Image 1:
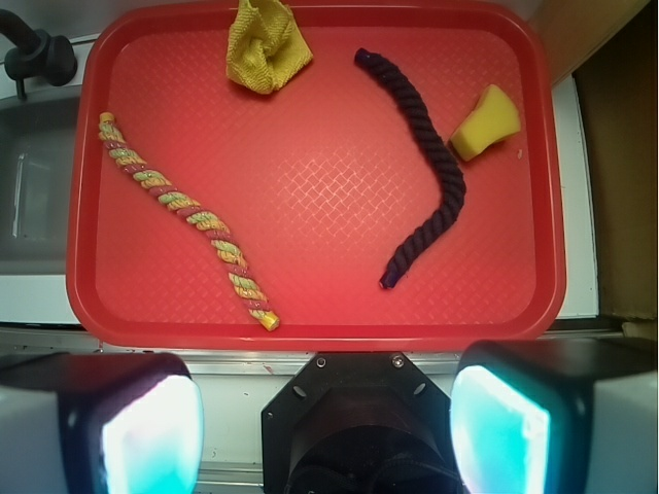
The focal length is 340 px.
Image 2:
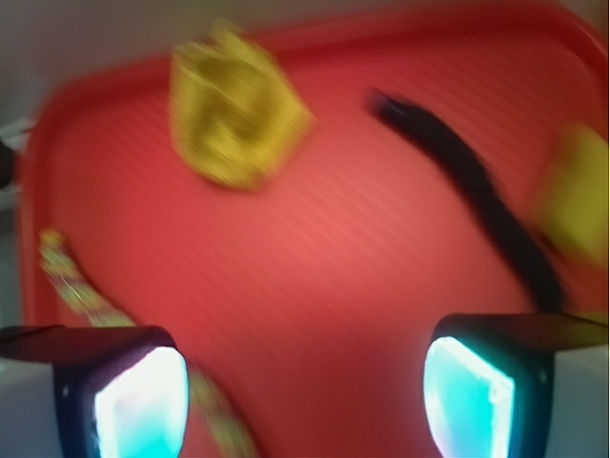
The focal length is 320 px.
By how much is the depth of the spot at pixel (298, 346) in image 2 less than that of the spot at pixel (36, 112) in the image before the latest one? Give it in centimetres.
14.1cm
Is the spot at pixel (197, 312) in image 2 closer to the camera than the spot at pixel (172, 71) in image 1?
yes
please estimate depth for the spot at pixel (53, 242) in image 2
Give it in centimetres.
around 20.4cm
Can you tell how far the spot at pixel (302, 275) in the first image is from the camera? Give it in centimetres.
around 29.0cm
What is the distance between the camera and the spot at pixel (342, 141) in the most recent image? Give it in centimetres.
around 18.9cm
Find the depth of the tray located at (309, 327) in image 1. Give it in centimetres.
around 28.3cm
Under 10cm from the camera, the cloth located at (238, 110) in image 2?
no
